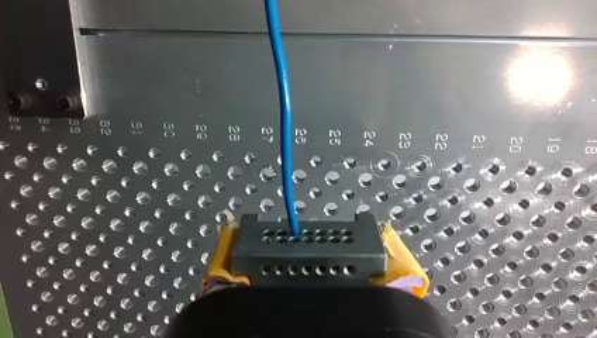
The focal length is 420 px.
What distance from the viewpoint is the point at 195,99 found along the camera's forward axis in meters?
0.249

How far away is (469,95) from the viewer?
0.760 feet

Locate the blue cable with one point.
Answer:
[285, 120]

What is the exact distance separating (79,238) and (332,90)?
7.79 inches

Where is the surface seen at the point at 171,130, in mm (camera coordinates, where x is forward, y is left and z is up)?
(257, 78, 31)

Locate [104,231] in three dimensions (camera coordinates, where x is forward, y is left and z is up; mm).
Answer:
(284, 130, -34)

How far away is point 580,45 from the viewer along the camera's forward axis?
0.715 ft

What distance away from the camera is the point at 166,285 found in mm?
291

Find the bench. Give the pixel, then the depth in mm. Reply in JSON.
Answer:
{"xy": [106, 204], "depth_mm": 277}

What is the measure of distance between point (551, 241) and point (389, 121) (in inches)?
4.76

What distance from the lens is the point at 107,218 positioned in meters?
0.280

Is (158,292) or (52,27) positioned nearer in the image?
(52,27)

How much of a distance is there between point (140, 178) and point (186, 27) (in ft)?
0.319

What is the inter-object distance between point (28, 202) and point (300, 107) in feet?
0.634

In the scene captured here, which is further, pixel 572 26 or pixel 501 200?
pixel 501 200

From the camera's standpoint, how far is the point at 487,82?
0.750 ft

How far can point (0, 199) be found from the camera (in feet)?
0.935

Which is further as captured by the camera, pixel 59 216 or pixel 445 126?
pixel 59 216

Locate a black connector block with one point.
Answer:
[307,238]

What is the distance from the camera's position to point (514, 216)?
0.819ft
